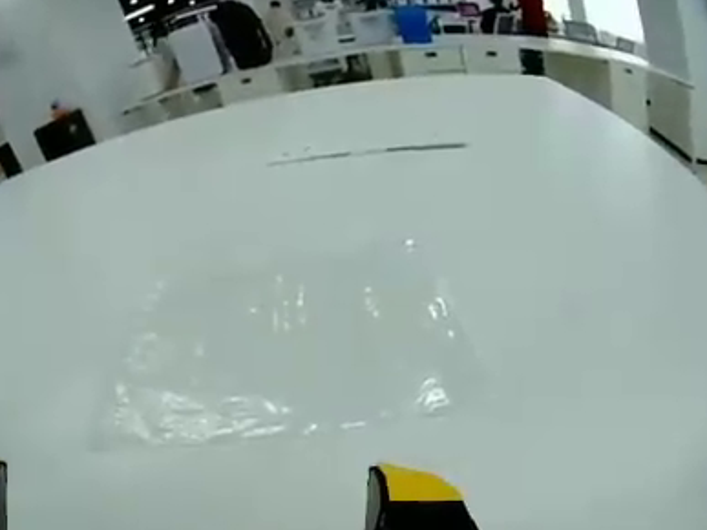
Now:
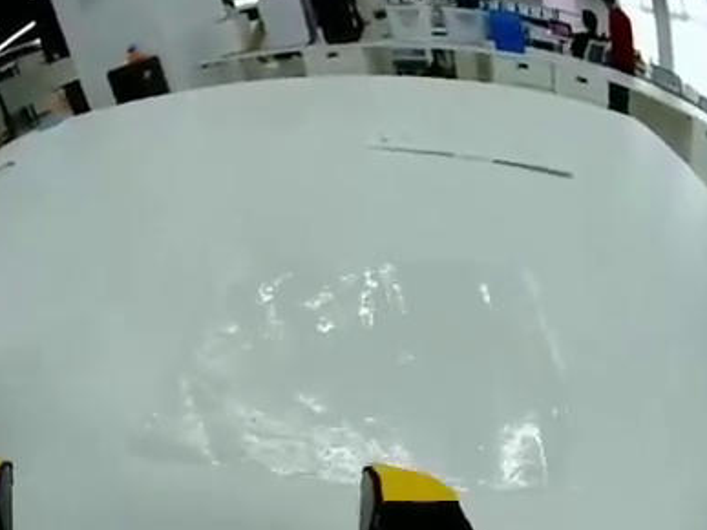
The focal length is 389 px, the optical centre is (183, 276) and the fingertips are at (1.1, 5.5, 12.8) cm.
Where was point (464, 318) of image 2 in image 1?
[373, 295]
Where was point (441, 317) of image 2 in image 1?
[351, 298]
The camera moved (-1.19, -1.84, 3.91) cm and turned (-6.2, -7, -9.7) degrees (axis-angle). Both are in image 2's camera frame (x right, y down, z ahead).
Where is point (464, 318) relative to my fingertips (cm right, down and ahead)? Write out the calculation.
Match in image 1: (373, 295)
Lens distortion: too large to triangulate
Estimated depth ≈ 19.7 cm
Right of the camera ≈ 17.8 cm
Down from the camera ≈ 2.7 cm
From the fingertips = (right, down, depth) − fingertips = (17.8, 2.7, 19.7) − (1.1, 5.5, 12.8) = (16.7, -2.8, 6.9) cm
Between the fingers? no
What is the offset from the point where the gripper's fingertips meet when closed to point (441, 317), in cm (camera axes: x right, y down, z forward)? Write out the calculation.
Match in image 1: (351, 298)
Lens distortion: too large to triangulate
Estimated depth ≈ 20.6 cm
Right of the camera ≈ 16.3 cm
Down from the camera ≈ 2.6 cm
From the fingertips = (right, down, depth) − fingertips = (16.3, 2.6, 20.6) − (1.1, 5.5, 12.8) = (15.2, -2.9, 7.8) cm
Between the fingers? no
